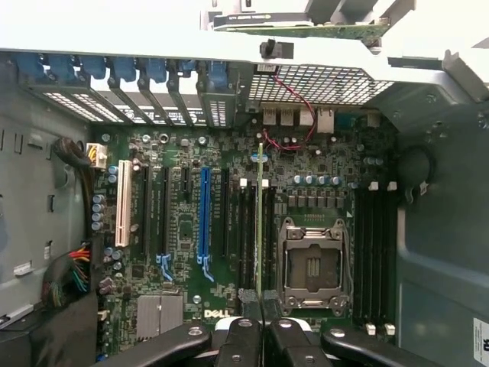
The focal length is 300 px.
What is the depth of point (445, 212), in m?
0.257
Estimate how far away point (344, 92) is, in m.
0.260
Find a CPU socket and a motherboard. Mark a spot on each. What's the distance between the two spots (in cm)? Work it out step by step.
CPU socket: at (313, 274), depth ≈ 31.6 cm
Motherboard: at (182, 217), depth ≈ 31.4 cm
Offset in the image plane ≈ 15.0 cm
Depth offset = 31.6 - 31.4 = 0.2 cm
Distance = √(offset in the image plane² + depth offset²) = √(15.0² + 0.2²) = 15.0 cm
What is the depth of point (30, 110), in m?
0.219
